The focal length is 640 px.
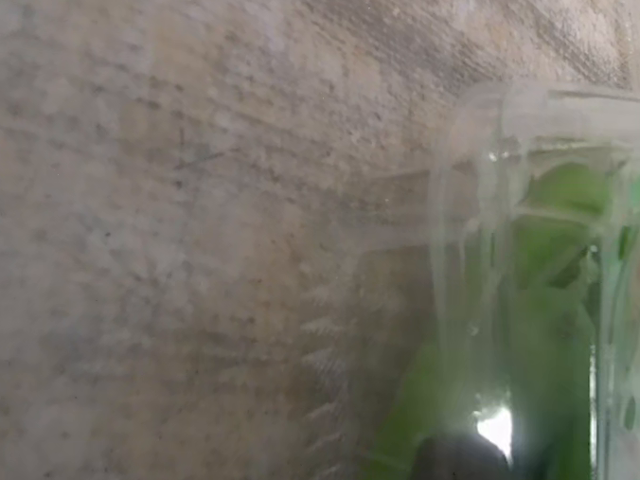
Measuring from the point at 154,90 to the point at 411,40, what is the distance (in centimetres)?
7.5

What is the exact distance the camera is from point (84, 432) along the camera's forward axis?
0.385 ft

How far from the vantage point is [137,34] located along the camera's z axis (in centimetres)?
11.9

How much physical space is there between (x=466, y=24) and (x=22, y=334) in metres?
0.136

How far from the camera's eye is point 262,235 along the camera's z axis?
13.8 cm

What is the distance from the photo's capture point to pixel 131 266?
12.1 centimetres

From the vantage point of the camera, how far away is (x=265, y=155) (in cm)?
13.7

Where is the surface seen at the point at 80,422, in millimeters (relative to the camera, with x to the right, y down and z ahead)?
(-35, 25, 117)

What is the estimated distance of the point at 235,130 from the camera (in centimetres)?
13.3

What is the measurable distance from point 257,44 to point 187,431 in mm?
70

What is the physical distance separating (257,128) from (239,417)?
53 mm

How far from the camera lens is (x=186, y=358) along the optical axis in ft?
0.419

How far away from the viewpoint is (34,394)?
0.112 m

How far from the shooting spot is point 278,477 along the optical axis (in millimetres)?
142

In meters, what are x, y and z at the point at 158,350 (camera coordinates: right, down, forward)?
(-0.026, 0.017, 0.124)

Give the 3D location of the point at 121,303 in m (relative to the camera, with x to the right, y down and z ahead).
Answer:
(-0.031, 0.009, 0.120)
